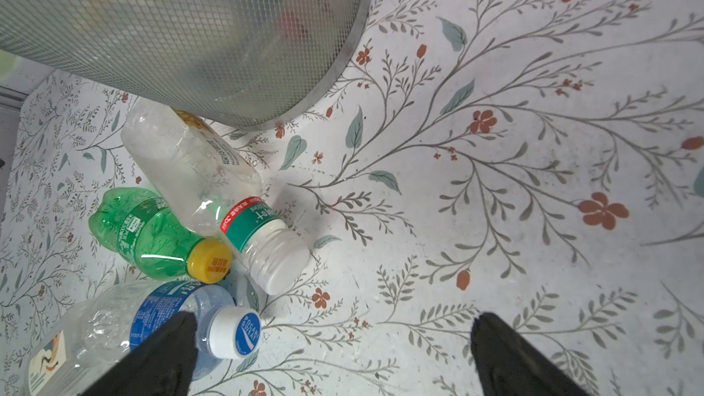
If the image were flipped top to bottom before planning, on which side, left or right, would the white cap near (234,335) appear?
Left
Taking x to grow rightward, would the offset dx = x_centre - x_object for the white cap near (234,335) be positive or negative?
Positive
